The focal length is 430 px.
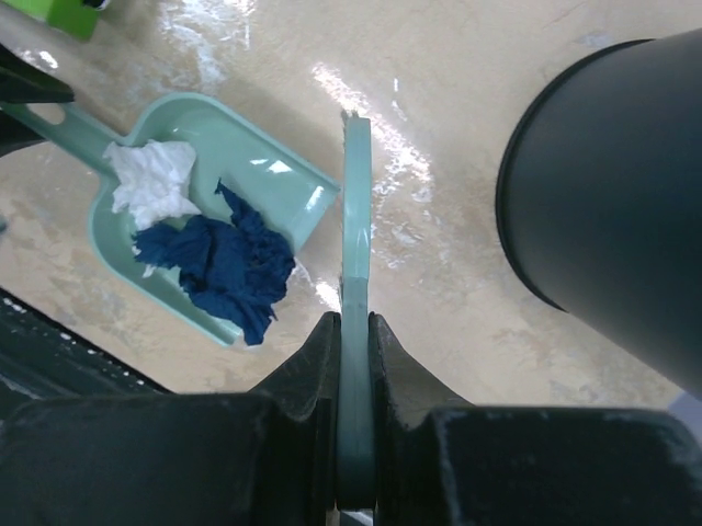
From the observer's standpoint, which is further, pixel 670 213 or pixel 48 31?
pixel 48 31

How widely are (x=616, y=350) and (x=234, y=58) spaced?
430 millimetres

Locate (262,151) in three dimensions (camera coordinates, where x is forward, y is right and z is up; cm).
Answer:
(29.4, -6.6, 8.1)

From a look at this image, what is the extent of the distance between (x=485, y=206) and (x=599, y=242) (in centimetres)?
13.4

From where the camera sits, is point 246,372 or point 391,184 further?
point 246,372

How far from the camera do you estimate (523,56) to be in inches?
13.07

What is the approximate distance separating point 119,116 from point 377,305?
9.86 inches

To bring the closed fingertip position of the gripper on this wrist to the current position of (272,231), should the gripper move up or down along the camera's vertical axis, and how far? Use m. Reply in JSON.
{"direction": "up", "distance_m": 0.044}

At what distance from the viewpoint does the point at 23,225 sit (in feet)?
1.089

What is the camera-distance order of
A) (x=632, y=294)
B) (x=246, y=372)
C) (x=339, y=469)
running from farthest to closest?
1. (x=246, y=372)
2. (x=632, y=294)
3. (x=339, y=469)

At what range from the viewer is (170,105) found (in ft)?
0.875

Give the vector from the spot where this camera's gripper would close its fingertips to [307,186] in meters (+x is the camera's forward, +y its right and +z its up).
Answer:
(0.155, -0.035, 0.076)

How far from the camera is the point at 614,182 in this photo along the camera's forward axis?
0.226 metres

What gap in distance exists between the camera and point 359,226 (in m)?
0.158

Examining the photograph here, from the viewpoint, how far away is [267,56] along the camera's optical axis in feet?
1.031

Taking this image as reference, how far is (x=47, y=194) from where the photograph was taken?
0.327 m

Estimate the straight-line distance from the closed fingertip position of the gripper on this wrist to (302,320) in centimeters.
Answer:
23.6

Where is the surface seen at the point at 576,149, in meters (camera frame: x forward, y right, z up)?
(0.268, 0.136, 0.075)

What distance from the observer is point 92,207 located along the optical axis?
0.278m

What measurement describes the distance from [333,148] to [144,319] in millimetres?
215

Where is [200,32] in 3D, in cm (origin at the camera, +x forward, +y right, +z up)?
(30.5, -11.4, 17.0)

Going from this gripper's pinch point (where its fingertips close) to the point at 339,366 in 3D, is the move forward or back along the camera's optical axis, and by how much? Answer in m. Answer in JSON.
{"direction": "back", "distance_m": 0.043}

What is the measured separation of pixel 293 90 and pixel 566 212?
21.2 centimetres

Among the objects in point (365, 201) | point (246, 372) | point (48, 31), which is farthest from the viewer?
point (246, 372)

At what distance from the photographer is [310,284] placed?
370mm

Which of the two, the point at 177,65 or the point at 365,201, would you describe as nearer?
the point at 365,201

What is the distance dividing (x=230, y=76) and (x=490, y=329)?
0.305 metres
